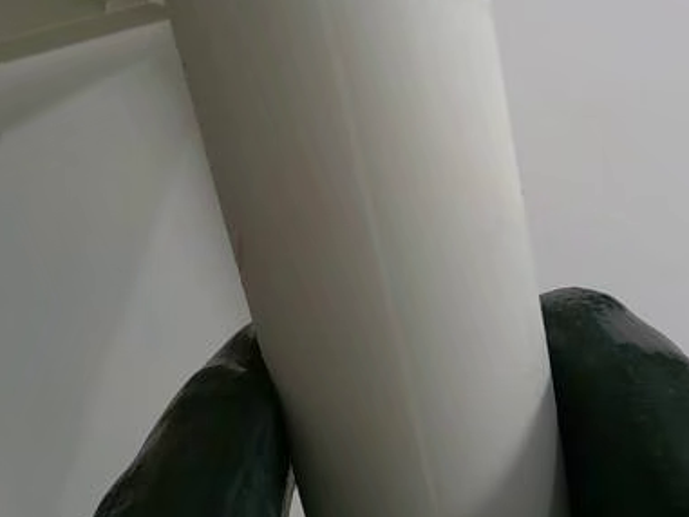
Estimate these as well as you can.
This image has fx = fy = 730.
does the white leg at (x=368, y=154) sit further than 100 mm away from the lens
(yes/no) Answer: No
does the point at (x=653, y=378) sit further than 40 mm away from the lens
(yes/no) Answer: Yes
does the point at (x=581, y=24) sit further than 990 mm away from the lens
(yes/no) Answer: No
